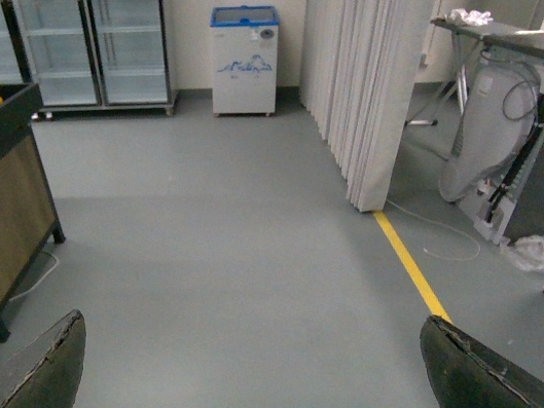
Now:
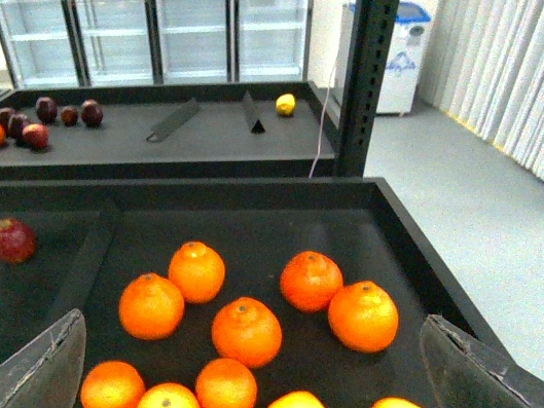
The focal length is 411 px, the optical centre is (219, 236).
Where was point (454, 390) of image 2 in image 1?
on the gripper
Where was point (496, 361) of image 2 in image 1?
on the gripper
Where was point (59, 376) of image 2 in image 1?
on the gripper
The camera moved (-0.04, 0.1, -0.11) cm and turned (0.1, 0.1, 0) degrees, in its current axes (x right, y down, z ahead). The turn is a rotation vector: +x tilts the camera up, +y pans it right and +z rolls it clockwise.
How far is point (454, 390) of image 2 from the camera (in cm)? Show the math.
In image 1: it moves with the camera, so can't triangulate
Depth ~ 8.7 cm
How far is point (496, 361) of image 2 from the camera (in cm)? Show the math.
In image 1: it moves with the camera, so can't triangulate
Depth ~ 8.0 cm
